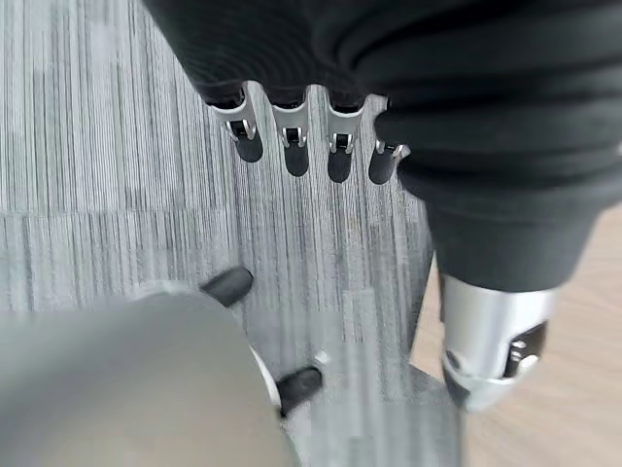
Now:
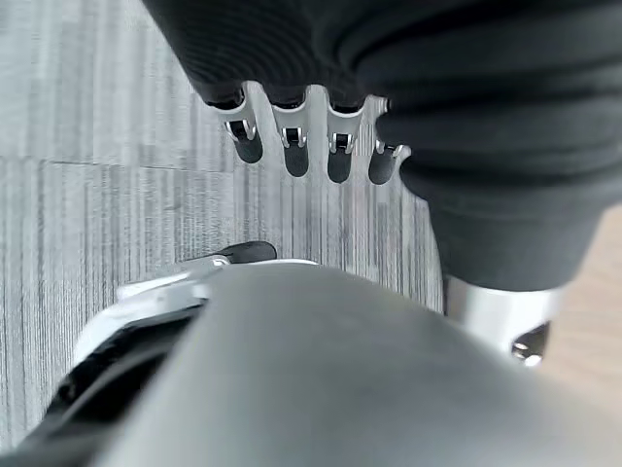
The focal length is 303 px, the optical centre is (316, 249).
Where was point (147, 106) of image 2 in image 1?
[130, 149]
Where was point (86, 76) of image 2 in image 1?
[65, 124]
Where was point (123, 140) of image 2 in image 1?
[108, 186]
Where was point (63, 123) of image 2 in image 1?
[45, 174]
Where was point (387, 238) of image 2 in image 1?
[380, 258]
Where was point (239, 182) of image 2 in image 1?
[229, 216]
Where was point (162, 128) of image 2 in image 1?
[147, 170]
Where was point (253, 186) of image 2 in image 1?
[243, 219]
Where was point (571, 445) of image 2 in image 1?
out of view
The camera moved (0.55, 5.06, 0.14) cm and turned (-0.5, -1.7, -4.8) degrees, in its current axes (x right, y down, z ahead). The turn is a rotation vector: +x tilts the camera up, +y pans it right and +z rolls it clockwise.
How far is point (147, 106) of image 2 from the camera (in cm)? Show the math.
Match in image 1: (130, 149)
Lens distortion: small
Without the rotation = (130, 149) rotated by (0.5, 1.7, 4.8) degrees = (151, 133)
Disparity in y = 133 - 106 = 27 px
Pixels from centre = 133 - 249 = -116 px
Depth = (focal length * move down - pixels from centre * move ahead) / disparity = (303 * 5.06 - (-116) * 0.14) / 27 = (1533.18 - (-16.24)) / 27 = 1549.42 / 27 = 57.4 cm
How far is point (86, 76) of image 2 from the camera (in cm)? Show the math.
Match in image 1: (65, 124)
Lens distortion: small
Without the rotation = (65, 124) rotated by (0.5, 1.7, 4.8) degrees = (90, 104)
Disparity in y = 104 - 76 = 28 px
Pixels from centre = 104 - 249 = -145 px
Depth = (focal length * move down - pixels from centre * move ahead) / disparity = (303 * 5.06 - (-145) * 0.14) / 28 = (1533.18 - (-20.3)) / 28 = 1553.48 / 28 = 55.5 cm
